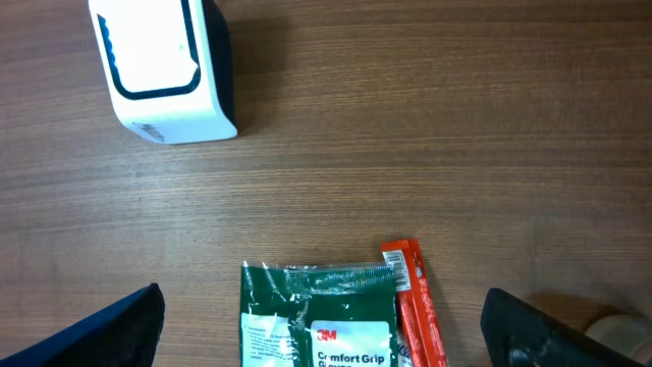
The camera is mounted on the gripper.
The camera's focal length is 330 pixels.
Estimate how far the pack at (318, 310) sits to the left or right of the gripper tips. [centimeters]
0.4 centimetres to the left.
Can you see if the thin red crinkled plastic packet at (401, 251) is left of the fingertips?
No.
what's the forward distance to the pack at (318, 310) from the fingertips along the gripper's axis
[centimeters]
12.3 centimetres.
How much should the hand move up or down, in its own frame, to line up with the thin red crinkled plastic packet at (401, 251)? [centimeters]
9.2 centimetres down.
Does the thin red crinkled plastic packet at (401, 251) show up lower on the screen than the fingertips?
No.
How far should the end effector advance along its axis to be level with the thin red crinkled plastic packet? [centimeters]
15.1 centimetres.
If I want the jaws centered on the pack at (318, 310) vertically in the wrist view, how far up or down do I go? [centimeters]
12.9 centimetres down.
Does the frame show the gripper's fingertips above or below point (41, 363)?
Above.
